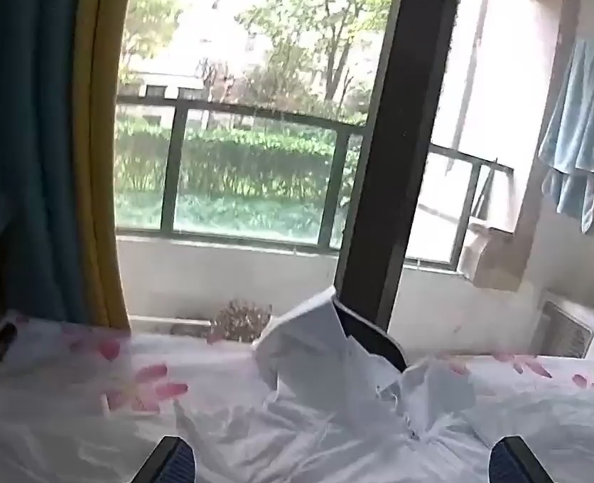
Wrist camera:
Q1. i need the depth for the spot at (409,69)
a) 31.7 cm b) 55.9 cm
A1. b)

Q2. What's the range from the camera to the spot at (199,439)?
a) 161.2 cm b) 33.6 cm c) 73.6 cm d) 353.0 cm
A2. b)

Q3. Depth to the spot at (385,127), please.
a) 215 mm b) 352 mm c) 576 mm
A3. c)

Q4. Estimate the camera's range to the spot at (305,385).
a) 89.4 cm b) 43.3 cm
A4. b)

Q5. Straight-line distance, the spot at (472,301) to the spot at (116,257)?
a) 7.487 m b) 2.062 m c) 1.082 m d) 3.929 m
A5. b)

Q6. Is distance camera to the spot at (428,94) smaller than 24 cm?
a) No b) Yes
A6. a)

